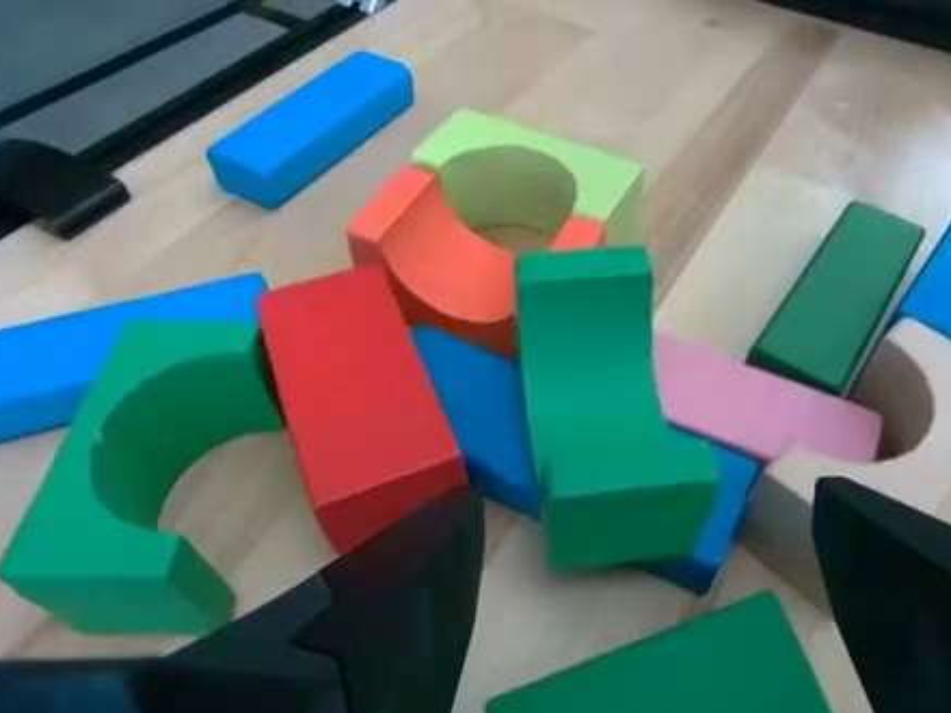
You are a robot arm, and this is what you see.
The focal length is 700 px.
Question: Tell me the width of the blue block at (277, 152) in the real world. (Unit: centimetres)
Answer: approximately 3 centimetres

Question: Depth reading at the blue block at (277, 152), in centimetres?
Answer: approximately 22 centimetres

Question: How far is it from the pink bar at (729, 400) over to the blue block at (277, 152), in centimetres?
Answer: approximately 16 centimetres

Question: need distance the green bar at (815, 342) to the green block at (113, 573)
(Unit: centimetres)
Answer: approximately 16 centimetres

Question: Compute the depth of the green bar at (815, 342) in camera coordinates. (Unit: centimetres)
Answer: approximately 18 centimetres

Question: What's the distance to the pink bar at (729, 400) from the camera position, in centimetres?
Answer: approximately 16 centimetres

